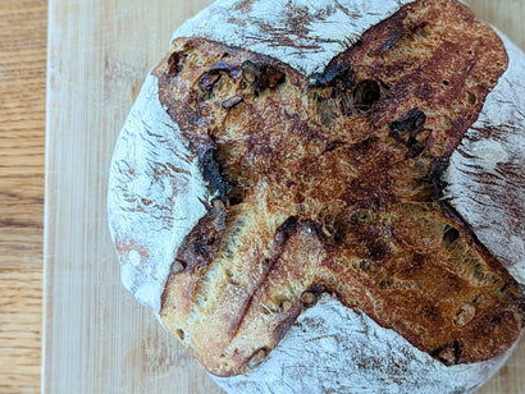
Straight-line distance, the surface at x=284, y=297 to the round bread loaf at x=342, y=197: five centimetres.
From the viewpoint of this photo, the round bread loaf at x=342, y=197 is forty-six centimetres away.
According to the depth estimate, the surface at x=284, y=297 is forty-six centimetres from the camera.
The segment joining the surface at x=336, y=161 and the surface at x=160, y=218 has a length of eight centimetres.
